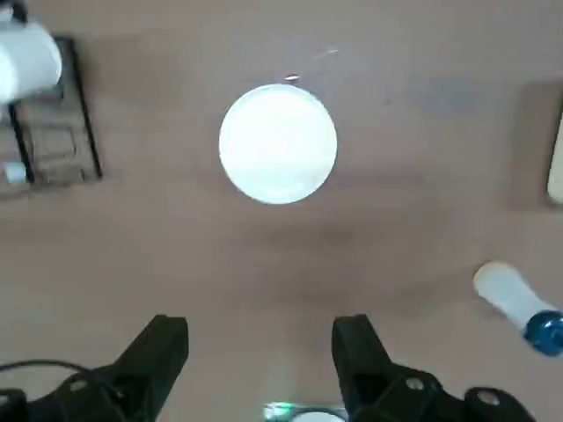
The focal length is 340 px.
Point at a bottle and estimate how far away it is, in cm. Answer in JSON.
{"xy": [499, 283], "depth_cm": 53.2}
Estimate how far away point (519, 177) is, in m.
0.538
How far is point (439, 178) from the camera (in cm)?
54.7
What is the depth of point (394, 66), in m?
0.506
